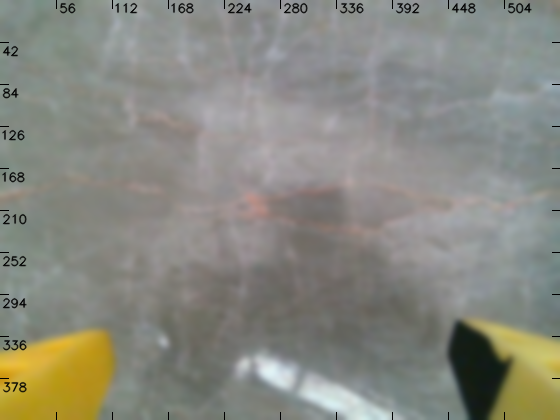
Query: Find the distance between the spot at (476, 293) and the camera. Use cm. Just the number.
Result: 12.1
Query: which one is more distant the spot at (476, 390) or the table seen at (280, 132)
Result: table seen at (280, 132)
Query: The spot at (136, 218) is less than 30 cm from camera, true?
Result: yes
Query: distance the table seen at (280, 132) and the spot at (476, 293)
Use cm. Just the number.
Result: 9.0
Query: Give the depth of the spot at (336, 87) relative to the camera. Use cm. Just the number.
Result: 12.4
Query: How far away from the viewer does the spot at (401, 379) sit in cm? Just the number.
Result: 12.3
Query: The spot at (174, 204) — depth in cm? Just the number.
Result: 12.9
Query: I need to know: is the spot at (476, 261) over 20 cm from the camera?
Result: no
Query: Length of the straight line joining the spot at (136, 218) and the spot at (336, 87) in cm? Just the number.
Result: 8.9
